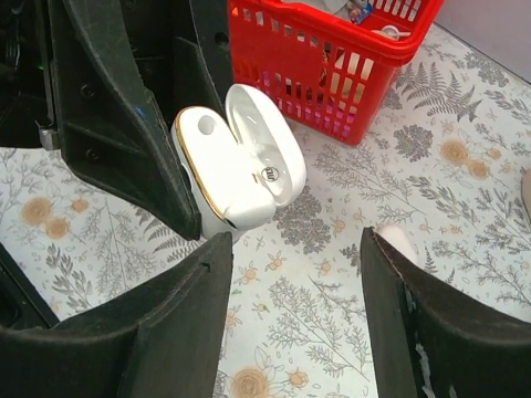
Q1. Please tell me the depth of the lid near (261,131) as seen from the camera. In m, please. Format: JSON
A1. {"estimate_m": 0.170}

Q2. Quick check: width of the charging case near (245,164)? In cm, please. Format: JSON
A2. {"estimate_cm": 4.3}

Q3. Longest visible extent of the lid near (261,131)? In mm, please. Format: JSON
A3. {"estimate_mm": 51}

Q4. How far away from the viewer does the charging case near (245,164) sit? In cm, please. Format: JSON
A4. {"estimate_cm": 17.2}

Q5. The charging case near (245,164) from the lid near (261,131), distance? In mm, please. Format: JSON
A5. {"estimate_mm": 15}

